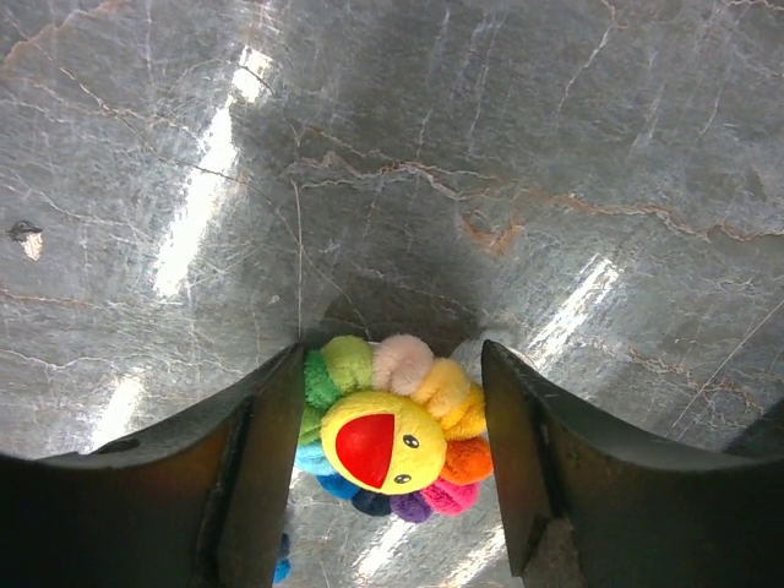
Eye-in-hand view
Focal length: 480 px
The rainbow plush flower at (393, 441) is roughly 53 mm across.
The range from the camera to the rainbow plush flower at (393, 441) is 133 mm.
